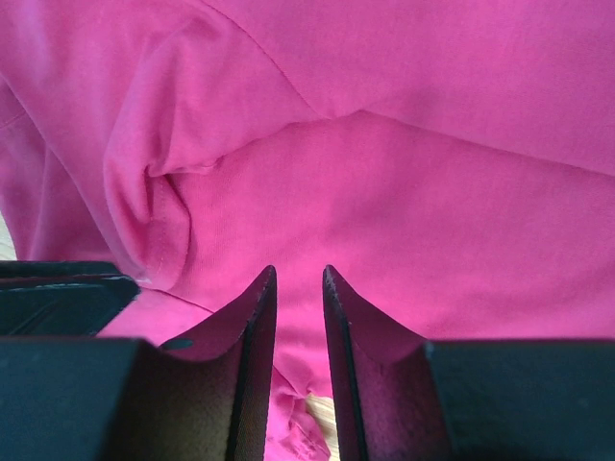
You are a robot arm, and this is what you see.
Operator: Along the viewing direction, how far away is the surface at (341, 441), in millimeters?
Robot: Approximately 96 millimeters.
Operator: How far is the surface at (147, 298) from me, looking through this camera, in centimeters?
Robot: Approximately 24.3 centimeters.
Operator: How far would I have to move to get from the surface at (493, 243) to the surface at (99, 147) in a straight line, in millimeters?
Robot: Approximately 211 millimeters.
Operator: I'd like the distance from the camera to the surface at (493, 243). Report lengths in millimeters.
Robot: Approximately 160 millimeters.
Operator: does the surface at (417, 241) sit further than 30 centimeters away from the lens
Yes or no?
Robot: No.
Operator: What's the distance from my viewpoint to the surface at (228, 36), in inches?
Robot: Approximately 6.4 inches.
